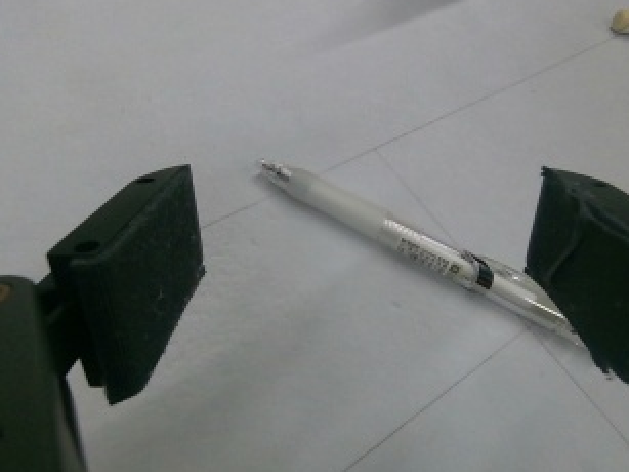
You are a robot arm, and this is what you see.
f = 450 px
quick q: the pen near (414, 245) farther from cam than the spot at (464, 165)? no
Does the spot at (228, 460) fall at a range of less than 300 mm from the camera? yes
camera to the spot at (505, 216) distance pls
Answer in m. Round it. 0.17 m
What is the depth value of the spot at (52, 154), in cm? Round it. 17 cm
